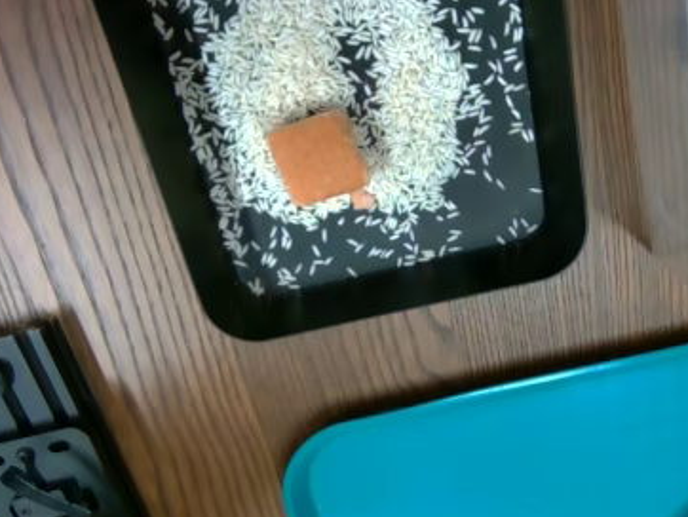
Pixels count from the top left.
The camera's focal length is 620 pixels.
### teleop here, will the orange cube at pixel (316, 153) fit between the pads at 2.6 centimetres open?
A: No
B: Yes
A

